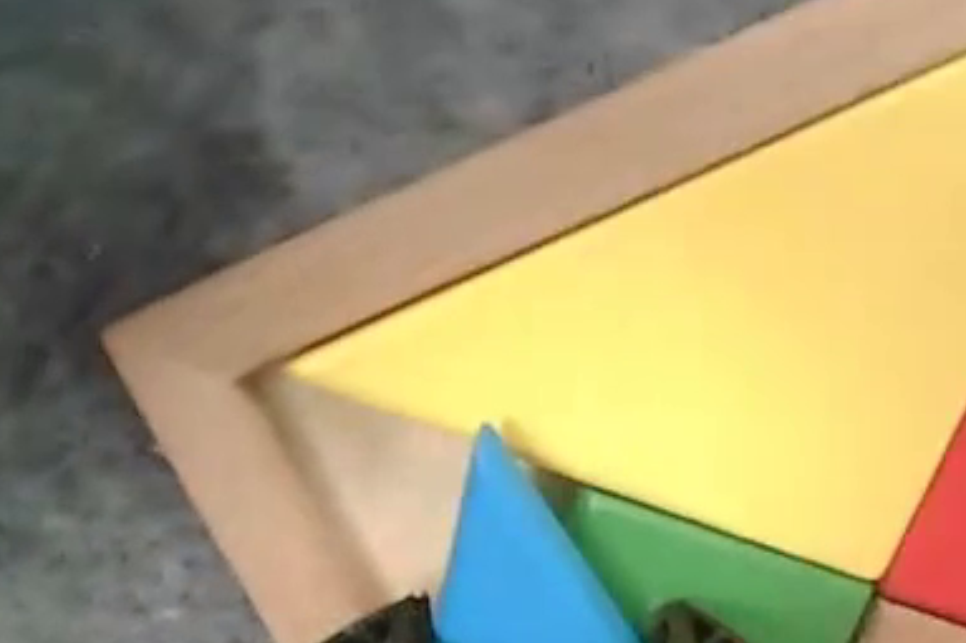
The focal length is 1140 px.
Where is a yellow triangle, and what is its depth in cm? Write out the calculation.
Location: (770, 331)
Opposite edges: (721, 167), (893, 552)
Apparent span = √((893 - 721)² + (552 - 167)²) = 422 px
Real span ≈ 4.8 cm
Distance from the camera = focal length × real span / apparent span = 1140 × 4.8 / 422 = 13.0 cm
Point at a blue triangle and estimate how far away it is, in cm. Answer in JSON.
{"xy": [518, 606], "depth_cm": 11.8}
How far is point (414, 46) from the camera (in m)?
0.120
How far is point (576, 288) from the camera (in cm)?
12.1
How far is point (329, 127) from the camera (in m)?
0.121
